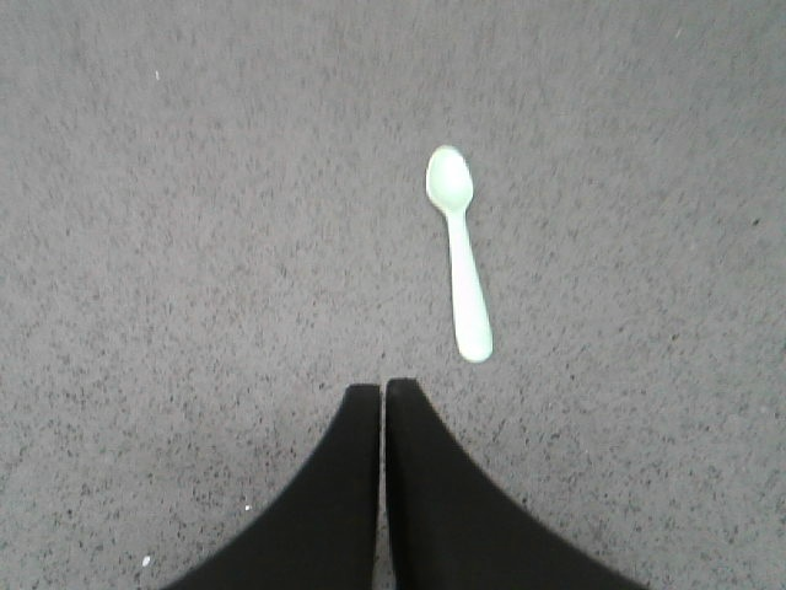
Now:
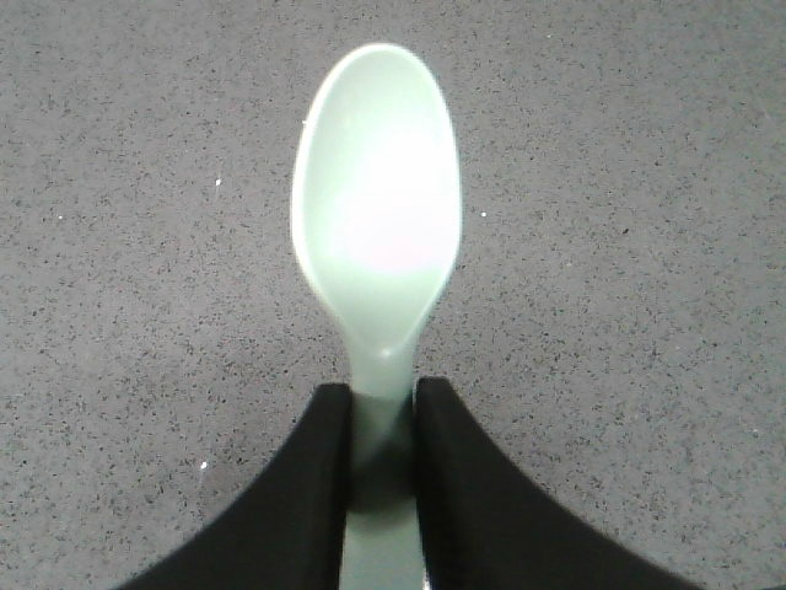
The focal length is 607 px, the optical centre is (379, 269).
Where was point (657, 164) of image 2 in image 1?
out of view
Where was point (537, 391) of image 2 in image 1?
[649, 369]
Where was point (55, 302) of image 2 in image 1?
[158, 210]
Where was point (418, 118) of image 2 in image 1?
moved
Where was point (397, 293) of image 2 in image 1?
moved
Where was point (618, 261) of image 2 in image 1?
[745, 252]
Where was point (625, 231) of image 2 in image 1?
[754, 224]
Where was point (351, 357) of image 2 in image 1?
moved
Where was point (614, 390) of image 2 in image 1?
[736, 381]
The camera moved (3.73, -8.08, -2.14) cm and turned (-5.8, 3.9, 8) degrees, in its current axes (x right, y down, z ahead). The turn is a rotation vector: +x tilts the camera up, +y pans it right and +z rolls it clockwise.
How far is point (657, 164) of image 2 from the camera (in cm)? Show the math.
Match in image 1: out of view, so can't triangulate
Depth ≈ 48.2 cm
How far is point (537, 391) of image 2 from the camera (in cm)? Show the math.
Match in image 1: (649, 369)
Lens distortion: small
Without the rotation = (649, 369) rotated by (5.8, -3.9, -8) degrees = (606, 271)
Parallax in y = 271 - 391 = -120 px
Pixels from centre = 271 - 269 = 2 px
Depth = (focal length × move down - pixels from centre × move ahead) / parallax = (607 × (-8.08) - 2 × (-2.14)) / (-120) = (-4904.56 - (-4.28)) / (-120) = -4900.28 / (-120) = 40.8 cm
